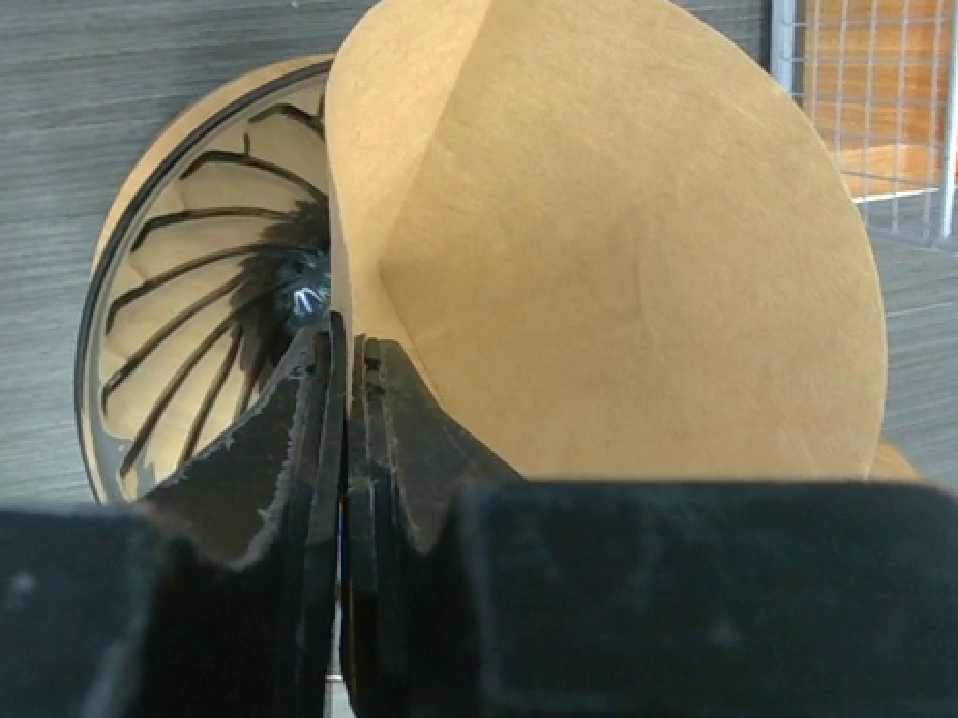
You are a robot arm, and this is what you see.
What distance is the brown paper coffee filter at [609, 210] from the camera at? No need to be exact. 12 centimetres
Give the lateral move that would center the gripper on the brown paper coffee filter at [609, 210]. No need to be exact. 3 centimetres right
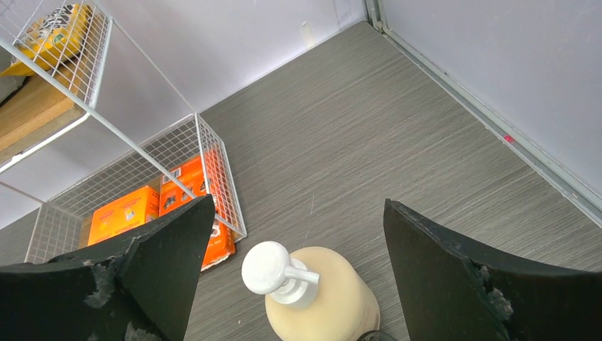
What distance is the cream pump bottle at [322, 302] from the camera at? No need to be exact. 21 centimetres
